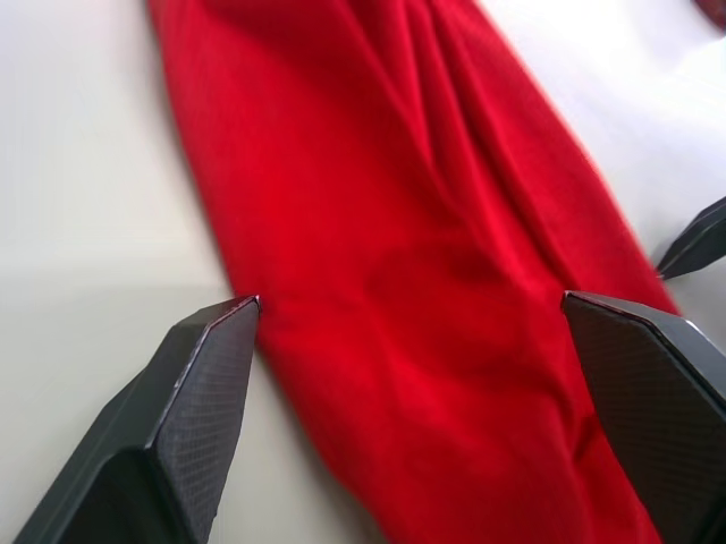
* **nearest to cam (the point at [441, 137]|the point at [504, 367]):** point at [504, 367]
* **closer one (the point at [370, 43], the point at [207, 159]):** point at [207, 159]
* **farther from viewpoint the point at [459, 61] vs the point at [455, 317]:** point at [459, 61]
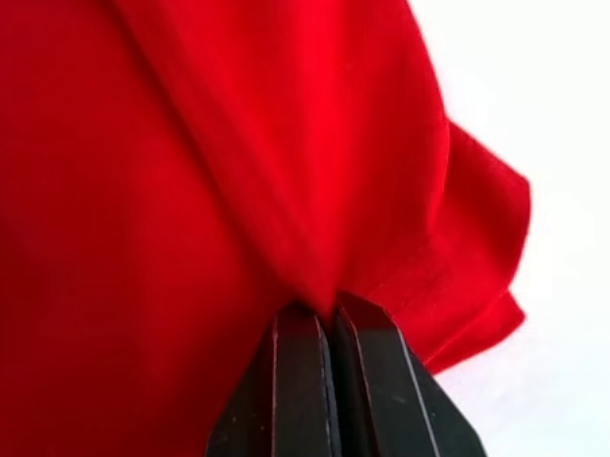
* **nearest to cam (the point at [356, 438]|the point at [131, 375]):** point at [356, 438]
* **closer one (the point at [204, 332], the point at [301, 402]):** point at [301, 402]
* **farther from viewpoint the point at [101, 116] vs the point at [275, 376]:** point at [101, 116]
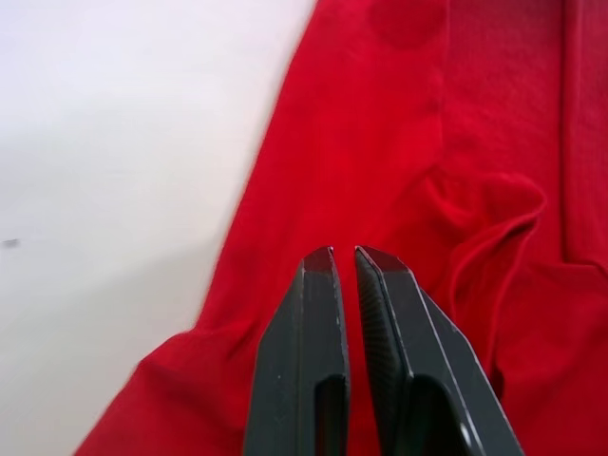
* **nearest to cam (the point at [355, 92]|the point at [218, 366]):** point at [218, 366]
* **closer one (the point at [458, 149], the point at [457, 273]):** point at [457, 273]
